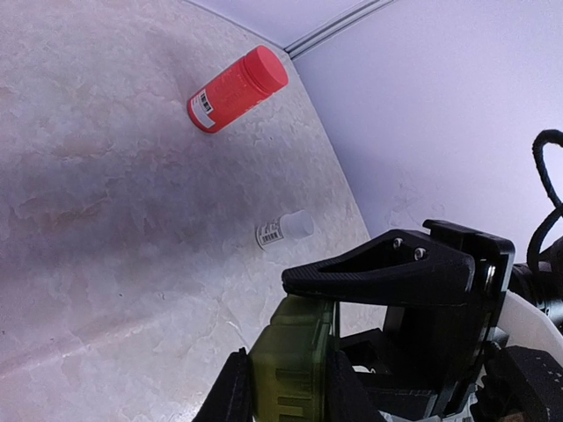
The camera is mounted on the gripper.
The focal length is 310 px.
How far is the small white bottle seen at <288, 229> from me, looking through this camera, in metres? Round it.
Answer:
0.33 m
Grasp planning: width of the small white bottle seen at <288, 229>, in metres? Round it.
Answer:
0.03 m
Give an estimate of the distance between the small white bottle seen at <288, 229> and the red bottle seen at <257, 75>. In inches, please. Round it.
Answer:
6 in
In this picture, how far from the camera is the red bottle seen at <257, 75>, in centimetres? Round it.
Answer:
28 cm
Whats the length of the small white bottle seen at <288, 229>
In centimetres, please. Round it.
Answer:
7 cm
